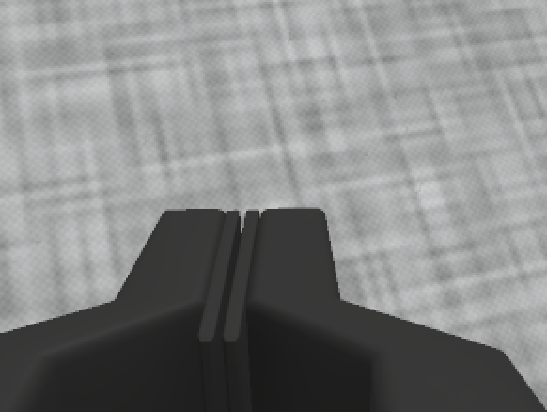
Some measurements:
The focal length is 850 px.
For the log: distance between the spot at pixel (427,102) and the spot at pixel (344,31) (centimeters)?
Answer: About 3.2 centimetres.
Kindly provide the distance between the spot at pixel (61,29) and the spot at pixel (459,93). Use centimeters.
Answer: About 11.4 centimetres.
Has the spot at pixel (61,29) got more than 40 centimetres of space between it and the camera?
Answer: No.
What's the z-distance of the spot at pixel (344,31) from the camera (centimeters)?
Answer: About 24.7 centimetres.
